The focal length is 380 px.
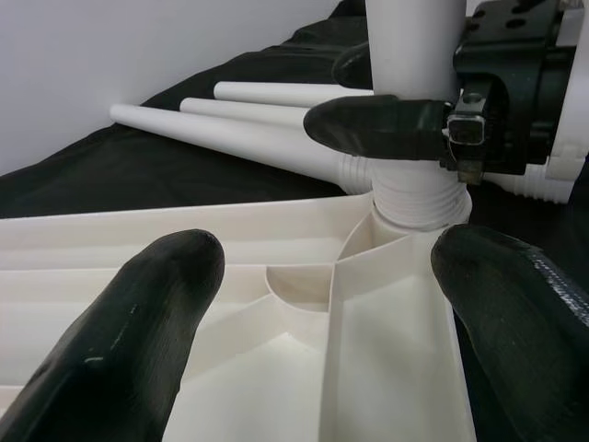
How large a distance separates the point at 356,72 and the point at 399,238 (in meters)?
0.093

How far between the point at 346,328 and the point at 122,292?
146mm

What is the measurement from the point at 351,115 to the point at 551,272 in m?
0.114

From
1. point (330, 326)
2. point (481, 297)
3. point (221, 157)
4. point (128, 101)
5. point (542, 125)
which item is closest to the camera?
point (481, 297)

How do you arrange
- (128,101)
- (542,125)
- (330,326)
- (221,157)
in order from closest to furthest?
1. (542,125)
2. (330,326)
3. (221,157)
4. (128,101)

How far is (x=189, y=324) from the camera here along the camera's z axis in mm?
81

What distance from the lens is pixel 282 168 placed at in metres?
0.329

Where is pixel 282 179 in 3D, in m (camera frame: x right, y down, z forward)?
(-0.012, -0.038, 0.337)

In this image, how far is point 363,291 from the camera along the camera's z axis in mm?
205

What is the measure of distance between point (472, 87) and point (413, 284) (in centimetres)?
10.7

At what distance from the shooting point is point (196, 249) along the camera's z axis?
88 millimetres

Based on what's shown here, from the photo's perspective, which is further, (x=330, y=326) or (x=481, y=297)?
(x=330, y=326)

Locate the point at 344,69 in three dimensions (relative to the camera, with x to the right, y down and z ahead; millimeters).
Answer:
(26, -82, 200)

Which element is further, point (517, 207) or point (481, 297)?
point (517, 207)

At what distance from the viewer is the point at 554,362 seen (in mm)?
61

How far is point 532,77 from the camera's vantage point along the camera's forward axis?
0.128 meters

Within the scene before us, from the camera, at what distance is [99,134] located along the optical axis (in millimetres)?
505

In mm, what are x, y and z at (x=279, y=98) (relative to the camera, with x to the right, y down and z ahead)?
(-20, -137, 415)

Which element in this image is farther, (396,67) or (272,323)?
(272,323)

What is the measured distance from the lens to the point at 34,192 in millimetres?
430

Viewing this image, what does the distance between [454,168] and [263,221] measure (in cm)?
13.1

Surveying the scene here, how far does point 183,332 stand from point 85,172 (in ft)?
1.429

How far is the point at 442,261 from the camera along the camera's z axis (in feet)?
0.317
